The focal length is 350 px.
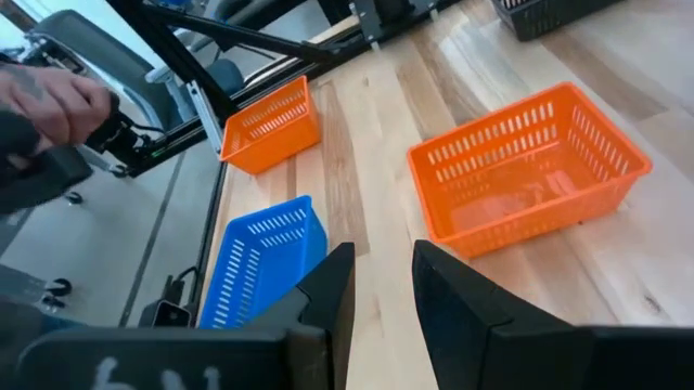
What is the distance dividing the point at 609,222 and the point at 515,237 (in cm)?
7.0

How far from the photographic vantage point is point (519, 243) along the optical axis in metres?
0.294

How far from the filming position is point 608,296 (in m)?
0.243

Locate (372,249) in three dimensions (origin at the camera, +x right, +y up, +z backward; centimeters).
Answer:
(2.2, -5.2, -35.8)

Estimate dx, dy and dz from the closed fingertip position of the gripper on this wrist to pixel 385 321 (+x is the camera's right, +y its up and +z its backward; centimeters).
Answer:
(1.9, -8.8, -19.7)

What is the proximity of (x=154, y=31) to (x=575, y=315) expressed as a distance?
664 mm

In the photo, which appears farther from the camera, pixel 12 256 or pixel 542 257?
pixel 12 256

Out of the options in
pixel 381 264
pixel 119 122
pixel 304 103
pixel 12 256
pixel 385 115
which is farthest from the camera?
pixel 12 256

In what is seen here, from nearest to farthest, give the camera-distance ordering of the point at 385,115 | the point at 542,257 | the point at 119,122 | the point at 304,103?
the point at 542,257, the point at 385,115, the point at 304,103, the point at 119,122

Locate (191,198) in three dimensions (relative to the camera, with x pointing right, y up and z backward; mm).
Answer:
(-1122, 0, -2466)

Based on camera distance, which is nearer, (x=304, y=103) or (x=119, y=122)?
(x=304, y=103)

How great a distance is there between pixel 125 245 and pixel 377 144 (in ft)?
8.740

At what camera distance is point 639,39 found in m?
0.365

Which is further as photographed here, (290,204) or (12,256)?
(12,256)

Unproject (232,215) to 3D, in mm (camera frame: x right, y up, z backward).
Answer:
(-171, -23, -507)

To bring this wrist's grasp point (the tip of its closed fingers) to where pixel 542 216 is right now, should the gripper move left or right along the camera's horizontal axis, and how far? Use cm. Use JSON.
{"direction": "right", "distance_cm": 12.9}

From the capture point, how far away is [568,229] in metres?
0.282

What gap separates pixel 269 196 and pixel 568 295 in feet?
1.222

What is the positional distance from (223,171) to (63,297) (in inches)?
100.45

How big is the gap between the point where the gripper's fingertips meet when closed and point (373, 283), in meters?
0.234

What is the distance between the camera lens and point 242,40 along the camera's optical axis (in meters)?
0.596

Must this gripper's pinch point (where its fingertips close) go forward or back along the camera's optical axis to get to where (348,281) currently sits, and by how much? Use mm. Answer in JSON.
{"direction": "back", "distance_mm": 30}

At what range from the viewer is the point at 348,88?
582 millimetres

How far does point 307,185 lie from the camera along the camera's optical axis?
472 mm

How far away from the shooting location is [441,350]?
0.083m

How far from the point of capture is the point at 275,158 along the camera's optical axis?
53.3cm

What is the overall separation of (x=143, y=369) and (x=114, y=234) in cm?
322.1
